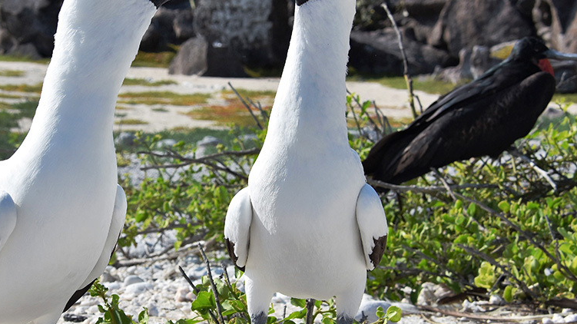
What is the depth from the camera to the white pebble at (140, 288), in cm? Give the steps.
Edge pixels: (124, 291), (153, 286)
True span across the view ~ 16.6 cm
Span in the image = sqrt((153 - 124)**2 + (291 - 286)**2) = 29 px
Focal length ~ 810 px
Depth = focal length * true span / span in the image = 810 * 16.6 / 29 = 463.7 cm
